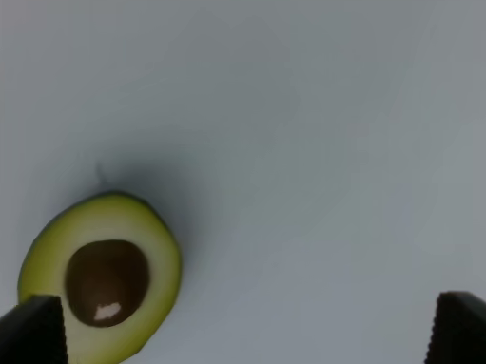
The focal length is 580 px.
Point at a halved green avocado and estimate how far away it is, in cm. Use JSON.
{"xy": [107, 256], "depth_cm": 23.0}
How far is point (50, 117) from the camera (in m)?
0.27
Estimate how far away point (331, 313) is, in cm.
28.3
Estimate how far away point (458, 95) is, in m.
0.27
